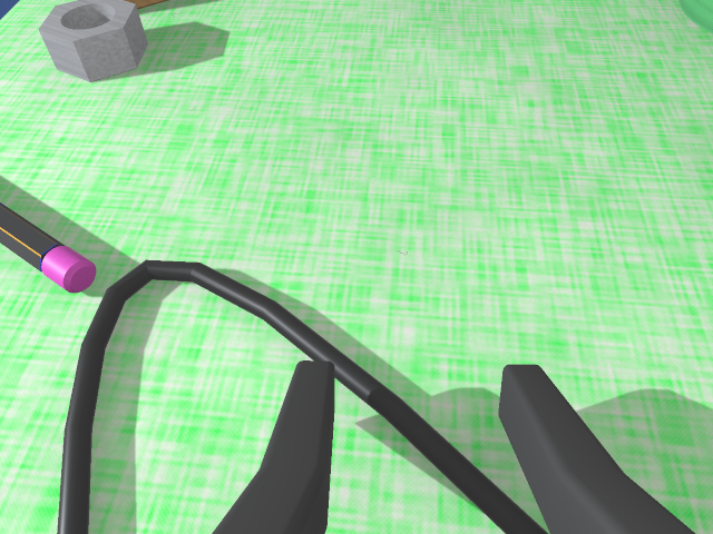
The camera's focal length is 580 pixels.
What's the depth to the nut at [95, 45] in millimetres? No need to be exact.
Approximately 169 mm
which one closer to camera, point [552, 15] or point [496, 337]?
Point [496, 337]
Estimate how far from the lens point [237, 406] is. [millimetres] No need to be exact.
Approximately 105 mm
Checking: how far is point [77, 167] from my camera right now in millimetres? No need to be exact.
Approximately 150 mm
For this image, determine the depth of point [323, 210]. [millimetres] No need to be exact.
Approximately 138 mm
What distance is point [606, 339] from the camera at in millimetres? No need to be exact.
Approximately 113 mm
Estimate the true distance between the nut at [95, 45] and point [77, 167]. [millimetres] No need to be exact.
Approximately 44 mm
